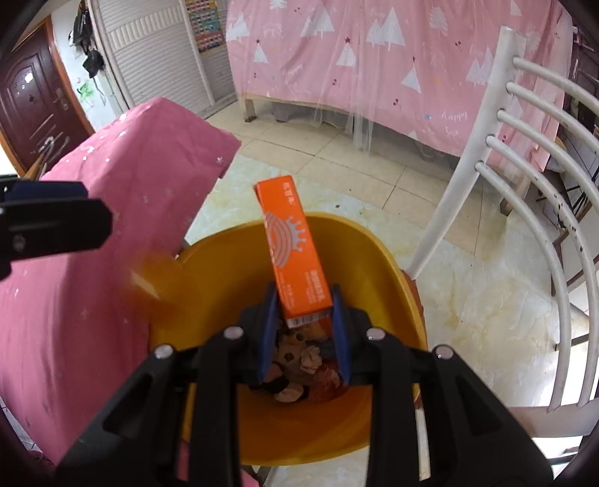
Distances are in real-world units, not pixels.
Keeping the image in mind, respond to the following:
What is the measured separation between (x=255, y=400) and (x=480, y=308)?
0.880 m

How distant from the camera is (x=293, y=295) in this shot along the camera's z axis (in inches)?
4.17

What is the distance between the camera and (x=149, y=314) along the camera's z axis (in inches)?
5.91

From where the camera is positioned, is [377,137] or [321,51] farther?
[377,137]

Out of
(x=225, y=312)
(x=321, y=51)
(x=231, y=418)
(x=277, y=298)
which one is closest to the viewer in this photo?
(x=231, y=418)

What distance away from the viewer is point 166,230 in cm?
18.6

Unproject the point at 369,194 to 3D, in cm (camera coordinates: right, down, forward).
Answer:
(32.2, -20.2, 108.3)

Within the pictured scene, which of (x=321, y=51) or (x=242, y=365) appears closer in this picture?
(x=242, y=365)

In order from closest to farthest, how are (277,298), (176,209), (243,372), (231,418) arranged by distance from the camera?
1. (231,418)
2. (243,372)
3. (277,298)
4. (176,209)

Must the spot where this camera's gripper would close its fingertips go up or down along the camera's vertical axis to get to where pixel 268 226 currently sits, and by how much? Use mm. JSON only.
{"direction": "up", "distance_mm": 42}

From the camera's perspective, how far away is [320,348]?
12.56 inches

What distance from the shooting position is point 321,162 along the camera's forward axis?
125.2cm

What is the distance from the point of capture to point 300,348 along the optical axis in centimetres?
31.6

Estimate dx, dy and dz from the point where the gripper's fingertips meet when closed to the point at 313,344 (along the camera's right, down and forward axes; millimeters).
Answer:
(15, 126, 191)

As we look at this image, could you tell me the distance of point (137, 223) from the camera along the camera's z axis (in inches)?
5.83

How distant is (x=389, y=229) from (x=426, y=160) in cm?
60.5

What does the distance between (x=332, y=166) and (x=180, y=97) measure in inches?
58.81

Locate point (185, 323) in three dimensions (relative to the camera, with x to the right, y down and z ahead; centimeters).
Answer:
(-12.1, 9.0, 20.3)

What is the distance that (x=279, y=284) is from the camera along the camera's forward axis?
10.9cm

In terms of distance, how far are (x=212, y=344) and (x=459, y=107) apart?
120.4 centimetres

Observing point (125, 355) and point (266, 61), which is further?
point (266, 61)

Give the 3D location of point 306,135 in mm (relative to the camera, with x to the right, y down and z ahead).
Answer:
(21, -667, 1430)

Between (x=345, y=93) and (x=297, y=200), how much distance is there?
3.938 ft

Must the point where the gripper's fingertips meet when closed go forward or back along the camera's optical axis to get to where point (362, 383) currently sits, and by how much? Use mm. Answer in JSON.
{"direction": "back", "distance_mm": 64}

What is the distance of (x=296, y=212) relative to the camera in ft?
0.434

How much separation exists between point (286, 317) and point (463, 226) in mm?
1120

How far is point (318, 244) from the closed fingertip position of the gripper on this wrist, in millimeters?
117
